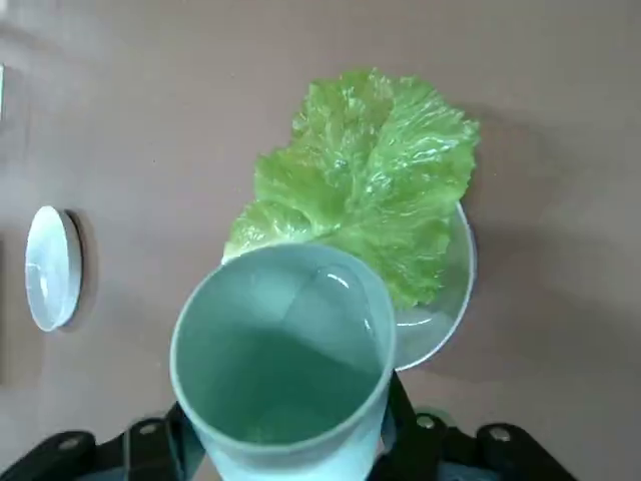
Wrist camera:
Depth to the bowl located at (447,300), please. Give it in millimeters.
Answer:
182 mm
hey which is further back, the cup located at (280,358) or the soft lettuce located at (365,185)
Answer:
the soft lettuce
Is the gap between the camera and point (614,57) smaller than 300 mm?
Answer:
yes
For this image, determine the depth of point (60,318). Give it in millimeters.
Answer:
547 mm
